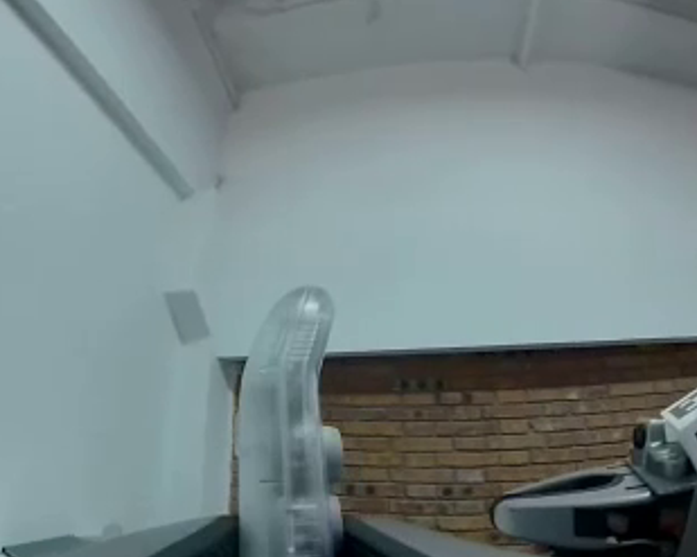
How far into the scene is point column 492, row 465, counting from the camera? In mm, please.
Approximately 1291 mm.
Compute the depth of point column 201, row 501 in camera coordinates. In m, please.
The camera is 1.116 m from point column 201, row 501.
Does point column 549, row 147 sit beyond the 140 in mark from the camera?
no
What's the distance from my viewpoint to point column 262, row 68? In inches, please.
Roughly 84.4 in from the viewpoint.
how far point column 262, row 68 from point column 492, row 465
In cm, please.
Best guess: 262.9 cm.
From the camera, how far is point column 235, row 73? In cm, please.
I'd estimate 214.8 cm.
